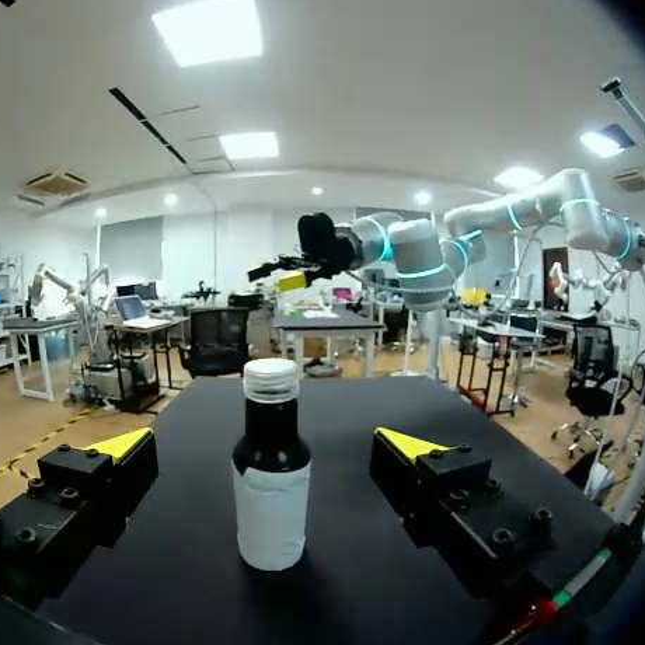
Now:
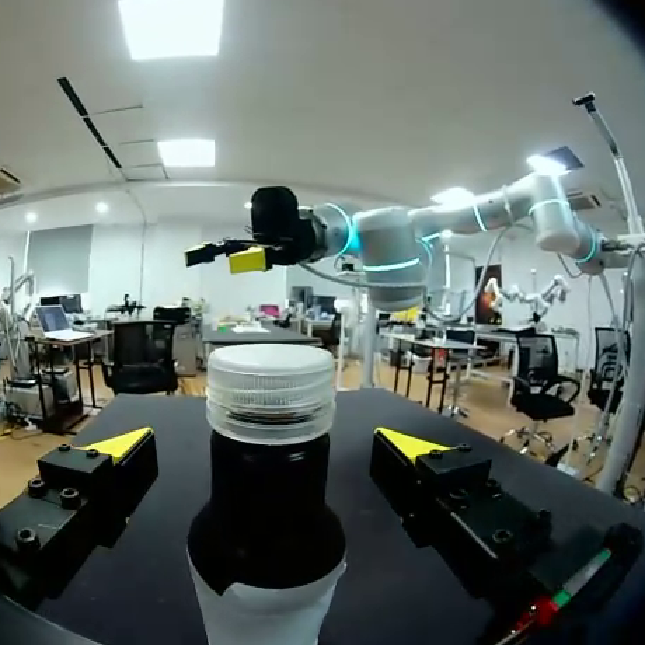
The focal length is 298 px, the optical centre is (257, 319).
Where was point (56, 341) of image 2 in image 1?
[134, 329]
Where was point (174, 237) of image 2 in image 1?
[246, 223]
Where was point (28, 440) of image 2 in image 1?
[106, 419]
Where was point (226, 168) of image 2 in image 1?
[289, 158]
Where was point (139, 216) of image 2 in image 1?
[209, 205]
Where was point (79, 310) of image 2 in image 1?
[154, 297]
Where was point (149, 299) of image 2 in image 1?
[224, 284]
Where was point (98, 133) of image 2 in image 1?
[159, 134]
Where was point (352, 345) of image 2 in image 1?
[422, 328]
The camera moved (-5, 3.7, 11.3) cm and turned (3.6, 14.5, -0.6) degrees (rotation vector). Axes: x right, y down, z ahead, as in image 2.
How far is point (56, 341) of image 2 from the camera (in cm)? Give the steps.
Same point in image 1: (134, 329)
Lens distortion: too large to triangulate
Estimated depth: about 178.6 cm
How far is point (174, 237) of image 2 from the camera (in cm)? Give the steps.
Same point in image 1: (246, 223)
Lens distortion: small
Corrected for the turn = (246, 223) rotated by (-3.6, -14.5, 0.6) degrees = (170, 239)
Parallax in x = 170 - 174 = -4 px, too small to triangulate
Estimated depth: about 434.3 cm
